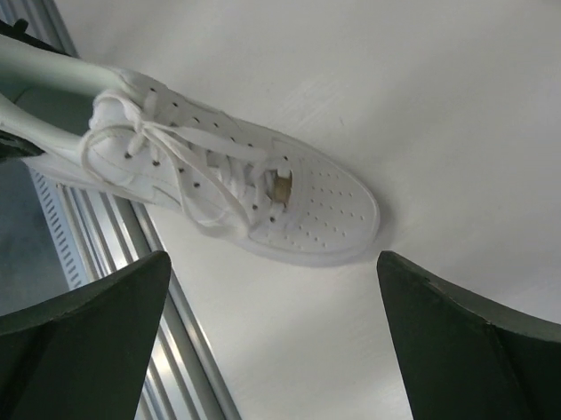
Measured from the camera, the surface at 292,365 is 31 centimetres away.
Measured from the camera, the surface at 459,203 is 26 centimetres away.
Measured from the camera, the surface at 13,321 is 7 centimetres away.
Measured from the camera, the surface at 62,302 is 9 centimetres away.
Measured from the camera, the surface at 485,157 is 26 centimetres away.
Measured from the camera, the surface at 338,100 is 31 centimetres away.
